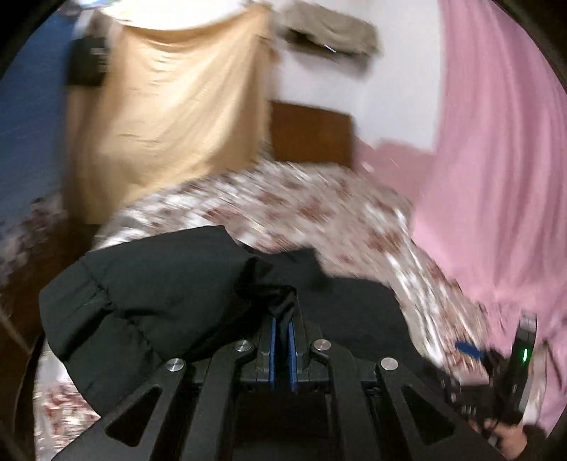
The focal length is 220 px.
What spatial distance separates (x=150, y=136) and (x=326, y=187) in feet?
3.216

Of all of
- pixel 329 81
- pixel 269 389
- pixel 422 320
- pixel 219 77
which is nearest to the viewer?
pixel 269 389

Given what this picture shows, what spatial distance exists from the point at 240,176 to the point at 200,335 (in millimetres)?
1213

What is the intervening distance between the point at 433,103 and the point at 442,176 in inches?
21.20

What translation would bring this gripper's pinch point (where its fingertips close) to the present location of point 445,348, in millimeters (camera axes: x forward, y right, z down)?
(200, 353, 181)

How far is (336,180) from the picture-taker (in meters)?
1.264

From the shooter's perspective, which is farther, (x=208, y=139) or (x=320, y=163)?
(x=320, y=163)

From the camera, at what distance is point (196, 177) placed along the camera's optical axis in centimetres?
96.9

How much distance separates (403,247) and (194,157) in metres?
1.029

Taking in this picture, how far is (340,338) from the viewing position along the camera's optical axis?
333mm

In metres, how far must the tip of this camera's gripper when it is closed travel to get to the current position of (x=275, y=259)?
0.361

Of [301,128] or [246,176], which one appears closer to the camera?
[246,176]

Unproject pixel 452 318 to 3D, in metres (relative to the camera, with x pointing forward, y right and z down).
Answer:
(0.385, 0.413, 0.172)

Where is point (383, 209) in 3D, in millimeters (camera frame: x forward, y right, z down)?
(947, 488, -182)

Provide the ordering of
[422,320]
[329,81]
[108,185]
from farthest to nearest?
[329,81] → [108,185] → [422,320]

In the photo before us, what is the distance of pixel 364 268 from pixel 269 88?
150.6 centimetres

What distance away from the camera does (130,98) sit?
813 mm

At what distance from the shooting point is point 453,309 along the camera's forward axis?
41.5 centimetres

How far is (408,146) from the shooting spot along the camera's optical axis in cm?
108.6

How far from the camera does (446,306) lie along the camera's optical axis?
1.384 ft

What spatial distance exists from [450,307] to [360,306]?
11.07 inches

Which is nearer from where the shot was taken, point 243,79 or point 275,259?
point 275,259

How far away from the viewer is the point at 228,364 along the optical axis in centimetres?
6.7

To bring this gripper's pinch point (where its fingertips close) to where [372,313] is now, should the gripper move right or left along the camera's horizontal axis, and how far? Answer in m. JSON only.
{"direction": "right", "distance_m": 0.181}

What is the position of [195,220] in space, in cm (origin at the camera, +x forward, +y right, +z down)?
(64.5, -26.3, -8.3)

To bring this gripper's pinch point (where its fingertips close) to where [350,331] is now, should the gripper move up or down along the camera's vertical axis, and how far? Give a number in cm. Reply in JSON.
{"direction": "down", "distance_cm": 11.2}

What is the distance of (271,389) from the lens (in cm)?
6.2
